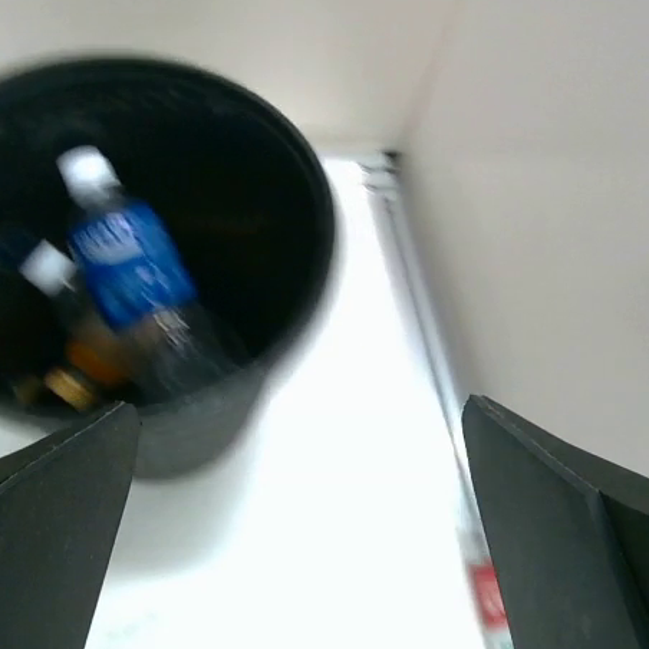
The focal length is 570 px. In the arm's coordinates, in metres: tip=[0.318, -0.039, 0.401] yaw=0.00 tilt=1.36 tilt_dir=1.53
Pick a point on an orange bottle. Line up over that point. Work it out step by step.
Orange bottle: pixel (95, 358)
Spot straight below the gripper: (241, 566)
Gap right in the image ≈ -0.133 m
Gap up in the image ≈ 0.154 m
Image right, in the arm's axes = (cos(yaw), sin(yaw)) = (cos(0.00), sin(0.00)) = (1.000, 0.000)
Image up, in the arm's axes = (-sin(yaw), cos(yaw)) = (0.000, 1.000)
Move = gap right × image right + gap up × image up = -0.133 × (1.000, 0.000) + 0.154 × (0.000, 1.000) = (-0.133, 0.154) m
Target = tip + move = (0.318, -0.039) + (-0.133, 0.154) = (0.185, 0.115) m
Distance to move = √((-0.133)² + 0.154²) = 0.203 m
Lined up before the move (within 0.02 m)? 0.203 ≥ 0.02, so no
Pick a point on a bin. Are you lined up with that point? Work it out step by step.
Bin: pixel (233, 397)
Spot straight below the gripper: (241, 566)
Gap right in the image ≈ -0.017 m
Gap up in the image ≈ 0.049 m
Image right, in the arm's axes = (cos(yaw), sin(yaw)) = (cos(0.00), sin(0.00)) = (1.000, 0.000)
Image up, in the arm's axes = (-sin(yaw), cos(yaw)) = (0.000, 1.000)
Move = gap right × image right + gap up × image up = -0.017 × (1.000, 0.000) + 0.049 × (0.000, 1.000) = (-0.017, 0.049) m
Target = tip + move = (0.318, -0.039) + (-0.017, 0.049) = (0.301, 0.010) m
Distance to move = √((-0.017)² + 0.049²) = 0.052 m
Lined up (within 0.02 m)? 0.052 ≥ 0.02, so no
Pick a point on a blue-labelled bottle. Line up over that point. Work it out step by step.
Blue-labelled bottle: pixel (129, 266)
Spot straight below the gripper: (241, 566)
Gap right in the image ≈ -0.087 m
Gap up in the image ≈ 0.156 m
Image right, in the arm's axes = (cos(yaw), sin(yaw)) = (cos(0.00), sin(0.00)) = (1.000, 0.000)
Image up, in the arm's axes = (-sin(yaw), cos(yaw)) = (0.000, 1.000)
Move = gap right × image right + gap up × image up = -0.087 × (1.000, 0.000) + 0.156 × (0.000, 1.000) = (-0.087, 0.156) m
Target = tip + move = (0.318, -0.039) + (-0.087, 0.156) = (0.231, 0.117) m
Distance to move = √((-0.087)² + 0.156²) = 0.179 m
Lined up before the move (within 0.02 m)? 0.179 ≥ 0.02, so no
